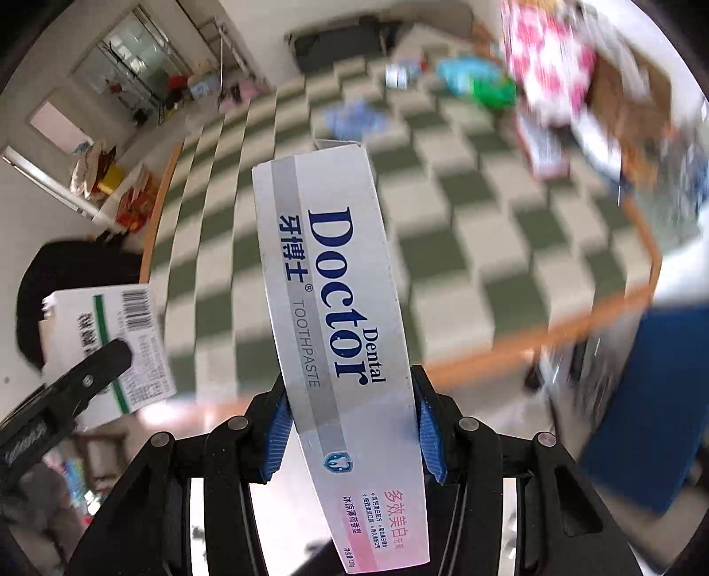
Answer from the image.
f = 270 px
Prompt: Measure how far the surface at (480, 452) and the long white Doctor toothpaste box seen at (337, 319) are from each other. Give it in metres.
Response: Around 0.064 metres.

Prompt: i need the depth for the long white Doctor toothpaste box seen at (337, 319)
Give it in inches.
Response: I'd say 3.8 inches.

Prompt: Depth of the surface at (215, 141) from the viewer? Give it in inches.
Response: I'd estimate 19.4 inches.

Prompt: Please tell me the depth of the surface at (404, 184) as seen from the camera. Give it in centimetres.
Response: 32.8 centimetres from the camera.

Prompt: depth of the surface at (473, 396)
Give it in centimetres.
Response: Around 87.9 centimetres.

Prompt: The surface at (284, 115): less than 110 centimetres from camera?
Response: yes

